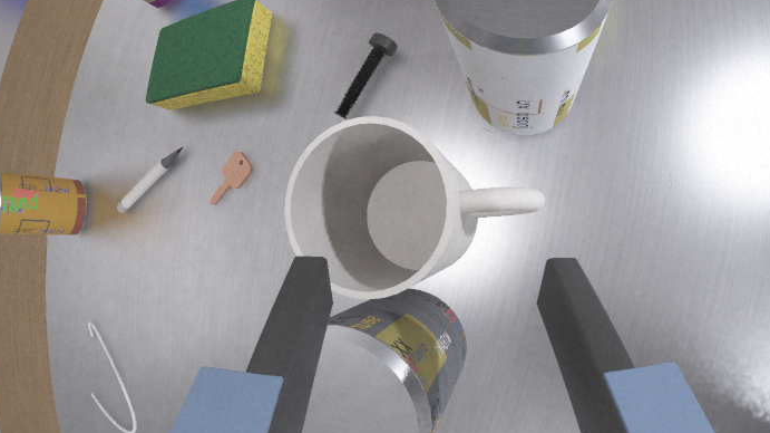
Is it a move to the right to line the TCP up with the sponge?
Nope.
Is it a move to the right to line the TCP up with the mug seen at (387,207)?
Nope.
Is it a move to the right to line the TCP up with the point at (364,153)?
Nope.
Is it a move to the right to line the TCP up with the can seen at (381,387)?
Nope.
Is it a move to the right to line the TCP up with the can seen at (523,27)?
Yep.
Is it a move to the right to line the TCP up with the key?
Nope.
